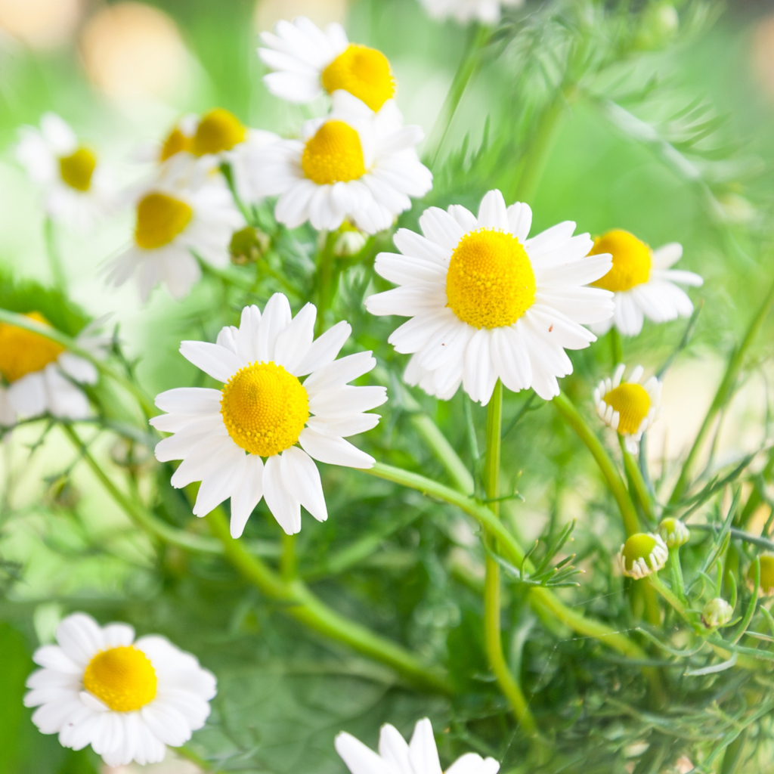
the white daisy flower near (490, 299) - width = 24 mm
breadth of the partially visible flower at bottom near (117, 691) = 20 mm
sensor-to-partially visible flower at bottom near (117, 691) distance = 131 mm
d(the green stem near (493, 571), the yellow domed disc floret near (490, 280)) = 33 mm
